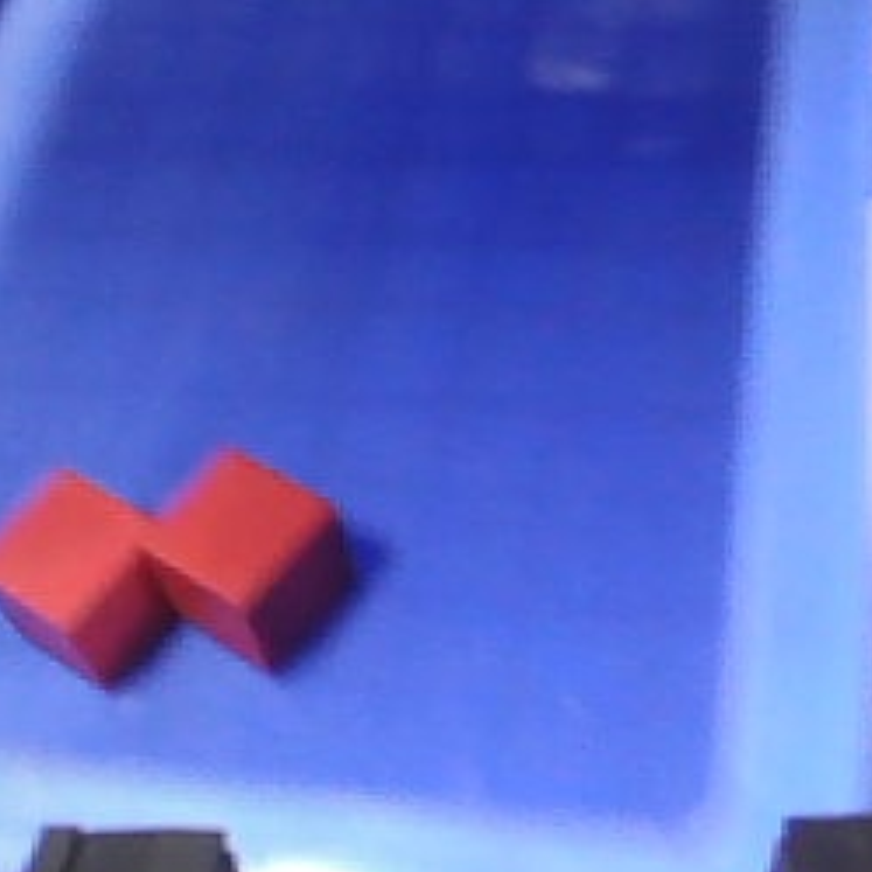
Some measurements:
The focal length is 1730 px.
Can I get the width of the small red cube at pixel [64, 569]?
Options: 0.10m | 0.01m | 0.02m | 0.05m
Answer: 0.05m
